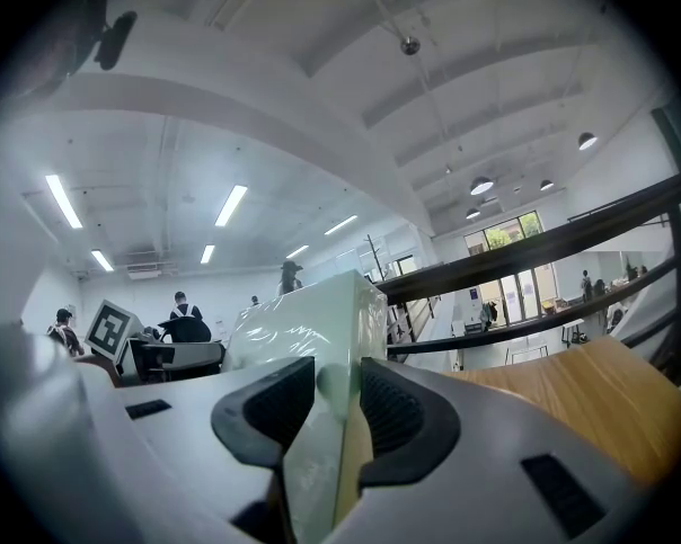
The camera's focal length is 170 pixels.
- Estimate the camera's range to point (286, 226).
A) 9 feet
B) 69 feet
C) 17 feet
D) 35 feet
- C
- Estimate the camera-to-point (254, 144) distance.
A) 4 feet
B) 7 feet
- B
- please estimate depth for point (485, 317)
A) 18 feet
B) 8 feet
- A
